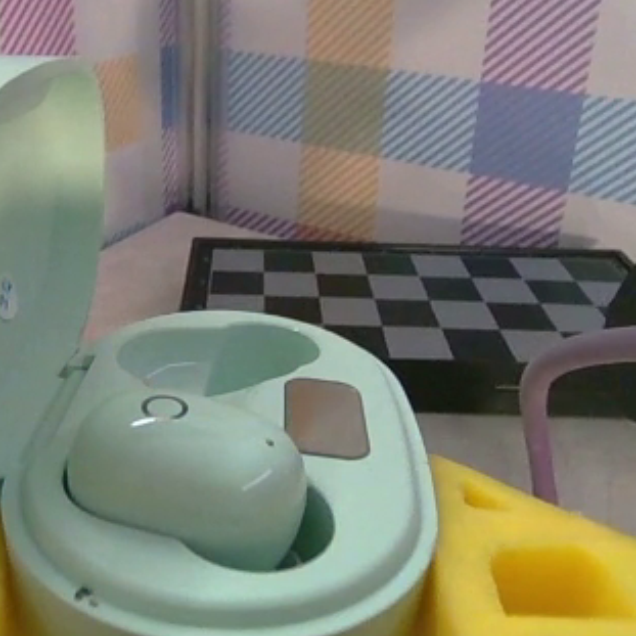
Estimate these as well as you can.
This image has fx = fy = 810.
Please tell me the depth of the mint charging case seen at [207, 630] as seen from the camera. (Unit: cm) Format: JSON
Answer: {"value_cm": 5.6}
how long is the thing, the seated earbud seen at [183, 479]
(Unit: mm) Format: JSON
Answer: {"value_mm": 20}
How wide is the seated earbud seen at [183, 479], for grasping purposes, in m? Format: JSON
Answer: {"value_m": 0.012}
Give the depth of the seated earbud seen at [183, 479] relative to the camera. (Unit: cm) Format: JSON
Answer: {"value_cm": 6.5}
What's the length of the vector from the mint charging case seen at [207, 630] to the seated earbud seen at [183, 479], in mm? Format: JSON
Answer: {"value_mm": 12}
